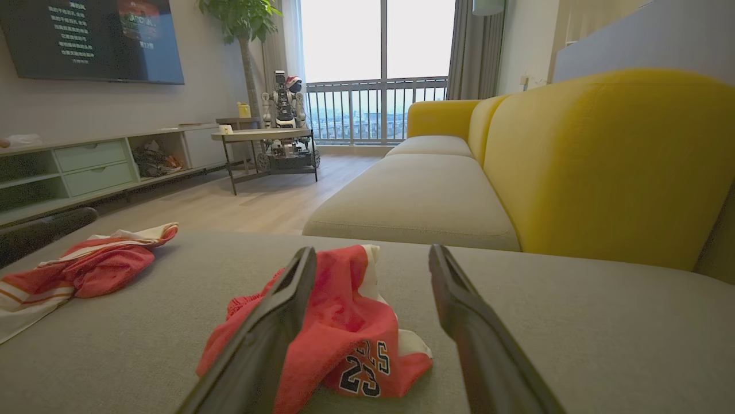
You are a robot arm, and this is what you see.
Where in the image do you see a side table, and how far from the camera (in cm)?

(265, 135), 214.5cm

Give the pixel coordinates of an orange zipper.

Not in view

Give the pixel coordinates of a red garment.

(345, 333)

